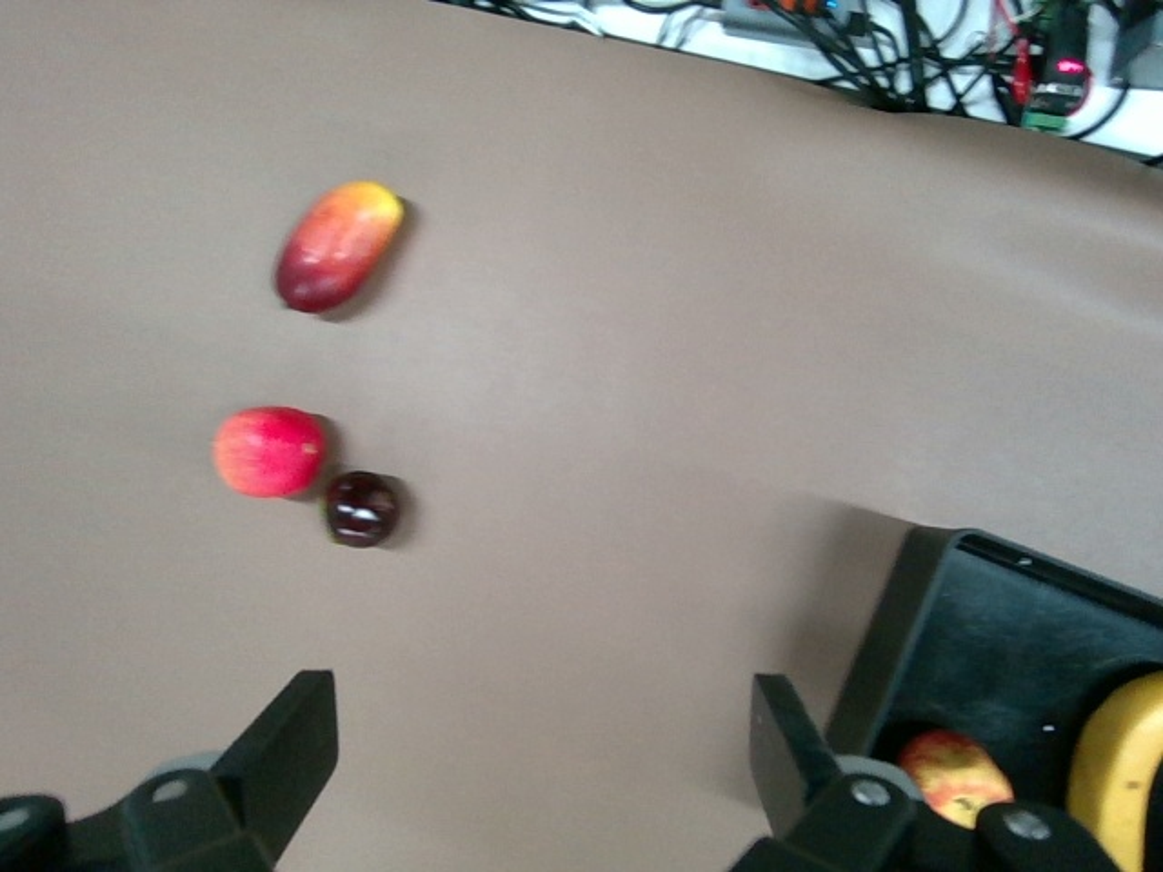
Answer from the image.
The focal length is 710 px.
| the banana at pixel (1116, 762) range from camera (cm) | 49 |
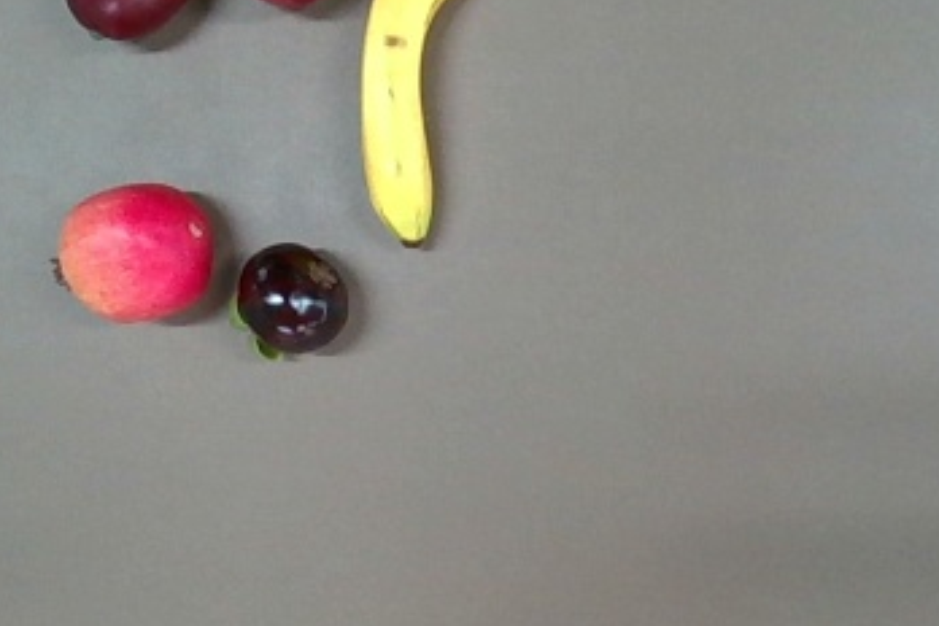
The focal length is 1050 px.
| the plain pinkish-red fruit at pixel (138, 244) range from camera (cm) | 55 |
